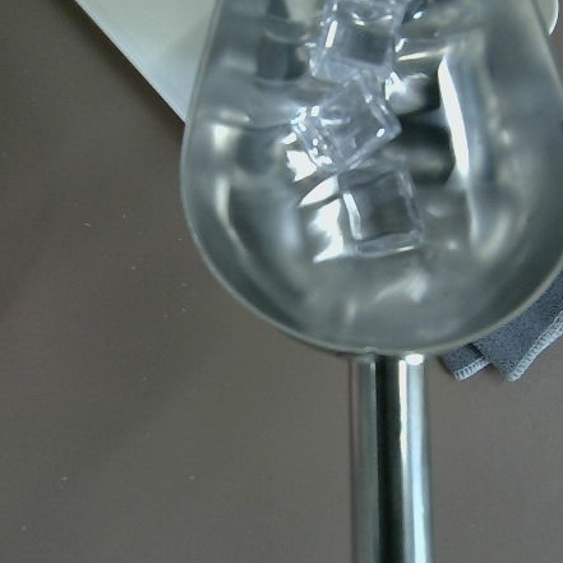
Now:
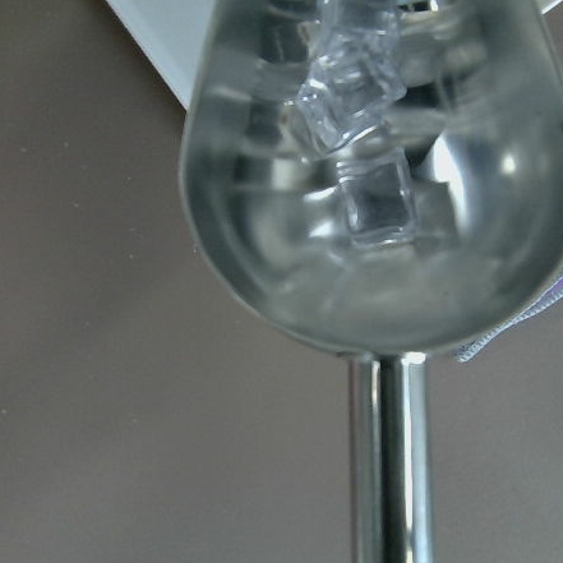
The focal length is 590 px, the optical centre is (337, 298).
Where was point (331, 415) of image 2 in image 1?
hidden
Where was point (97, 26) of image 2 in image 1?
[148, 118]
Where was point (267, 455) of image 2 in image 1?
[330, 503]
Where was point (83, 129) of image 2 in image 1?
[138, 202]
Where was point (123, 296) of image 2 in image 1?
[177, 349]
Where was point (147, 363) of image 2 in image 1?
[202, 414]
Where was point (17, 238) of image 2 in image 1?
[80, 304]
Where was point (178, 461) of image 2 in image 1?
[239, 519]
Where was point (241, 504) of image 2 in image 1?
out of view
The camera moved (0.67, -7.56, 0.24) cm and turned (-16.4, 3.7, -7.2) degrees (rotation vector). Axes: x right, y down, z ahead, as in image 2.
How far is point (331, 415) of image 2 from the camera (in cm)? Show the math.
Same point in image 1: hidden, so can't triangulate
Depth by eye ≈ 33.7 cm
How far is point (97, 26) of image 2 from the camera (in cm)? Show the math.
Same point in image 1: (148, 118)
Lens distortion: small
Without the rotation = (148, 118) rotated by (16.4, -3.7, 7.2) degrees = (112, -129)
Disparity in y = -129 - 26 = -155 px
Pixels from centre = -129 - 298 = -427 px
Depth = (focal length · move down - pixels from centre · move ahead) / disparity = (590 · (-7.56) - (-427) · 0.24) / (-155) = (-4460.4 - (-102.48)) / (-155) = -4357.92 / (-155) = 28.1 cm
